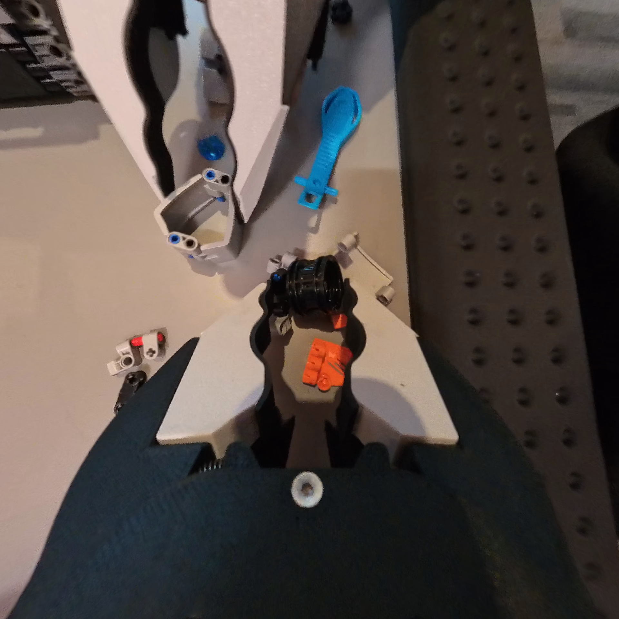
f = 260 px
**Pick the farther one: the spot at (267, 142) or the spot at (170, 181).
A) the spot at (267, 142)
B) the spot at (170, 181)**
B

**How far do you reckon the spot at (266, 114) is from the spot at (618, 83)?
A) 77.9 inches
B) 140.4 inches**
A

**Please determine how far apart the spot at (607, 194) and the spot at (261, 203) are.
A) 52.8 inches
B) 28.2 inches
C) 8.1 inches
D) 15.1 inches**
C

